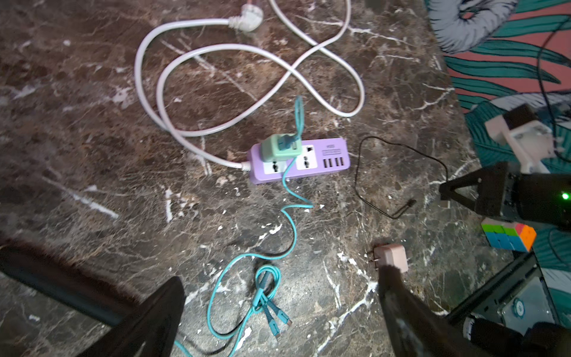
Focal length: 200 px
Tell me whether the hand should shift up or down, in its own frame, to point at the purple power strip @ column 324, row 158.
down

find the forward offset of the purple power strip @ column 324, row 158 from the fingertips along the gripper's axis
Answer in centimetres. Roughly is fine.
22 centimetres

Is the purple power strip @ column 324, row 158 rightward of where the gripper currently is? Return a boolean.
true

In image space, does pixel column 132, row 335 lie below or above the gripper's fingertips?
below

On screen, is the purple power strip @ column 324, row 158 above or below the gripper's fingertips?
above

